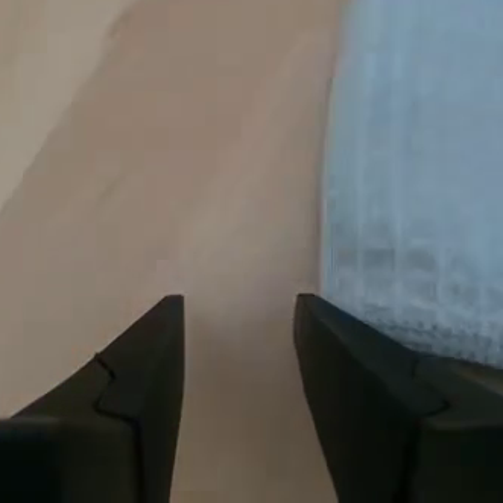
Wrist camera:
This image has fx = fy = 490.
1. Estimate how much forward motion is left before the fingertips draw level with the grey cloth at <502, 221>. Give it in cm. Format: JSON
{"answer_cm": 1.4}
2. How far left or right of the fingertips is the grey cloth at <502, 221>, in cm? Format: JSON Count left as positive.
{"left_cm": -6.2}
